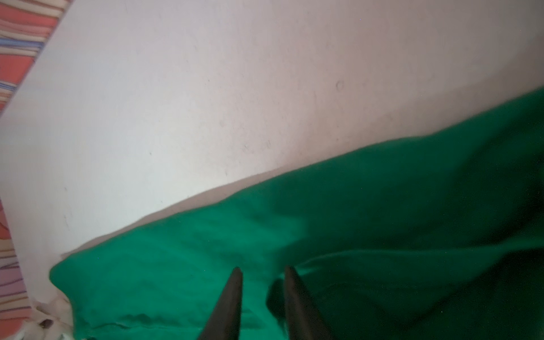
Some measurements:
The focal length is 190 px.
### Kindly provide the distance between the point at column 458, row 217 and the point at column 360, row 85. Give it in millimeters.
69 millimeters

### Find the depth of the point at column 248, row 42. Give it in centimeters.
11.7 centimeters

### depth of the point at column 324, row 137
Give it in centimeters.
10.5 centimeters

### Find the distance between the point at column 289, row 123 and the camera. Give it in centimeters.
11.3 centimeters

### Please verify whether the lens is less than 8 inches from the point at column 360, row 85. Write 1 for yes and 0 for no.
1

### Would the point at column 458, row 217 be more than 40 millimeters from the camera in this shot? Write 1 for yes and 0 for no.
1

